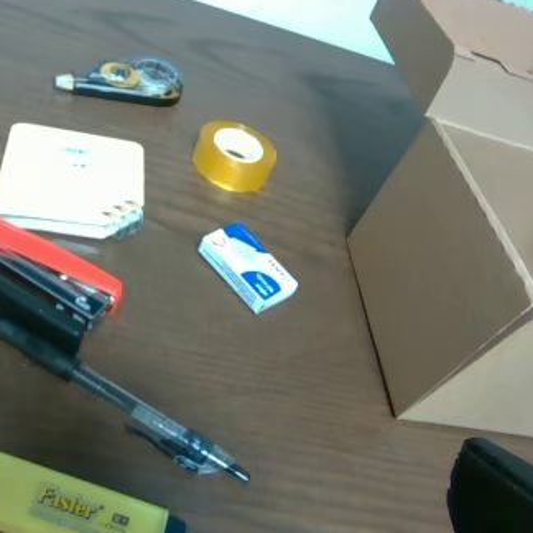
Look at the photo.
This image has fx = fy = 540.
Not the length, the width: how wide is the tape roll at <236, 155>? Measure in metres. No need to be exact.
0.05

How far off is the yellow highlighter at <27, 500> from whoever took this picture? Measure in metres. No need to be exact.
0.19

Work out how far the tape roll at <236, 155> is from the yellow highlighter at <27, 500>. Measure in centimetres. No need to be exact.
25

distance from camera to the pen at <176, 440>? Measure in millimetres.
227

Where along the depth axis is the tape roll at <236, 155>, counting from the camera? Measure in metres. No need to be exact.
0.36

